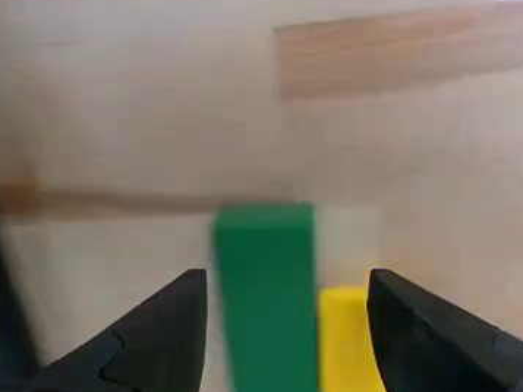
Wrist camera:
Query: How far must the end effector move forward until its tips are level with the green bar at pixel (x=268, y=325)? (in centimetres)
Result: about 2.1 centimetres
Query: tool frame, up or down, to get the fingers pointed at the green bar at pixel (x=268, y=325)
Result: down
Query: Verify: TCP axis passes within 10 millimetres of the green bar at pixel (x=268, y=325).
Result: no
